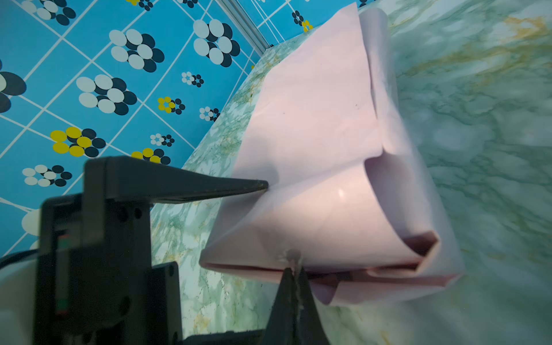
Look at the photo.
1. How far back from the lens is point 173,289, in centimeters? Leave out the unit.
12.7
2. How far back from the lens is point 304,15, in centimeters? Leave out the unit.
50.2
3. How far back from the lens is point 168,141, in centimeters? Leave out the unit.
62.8
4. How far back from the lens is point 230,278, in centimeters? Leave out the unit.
22.1
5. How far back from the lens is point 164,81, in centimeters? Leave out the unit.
58.6
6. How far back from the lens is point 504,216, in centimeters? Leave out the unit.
10.7
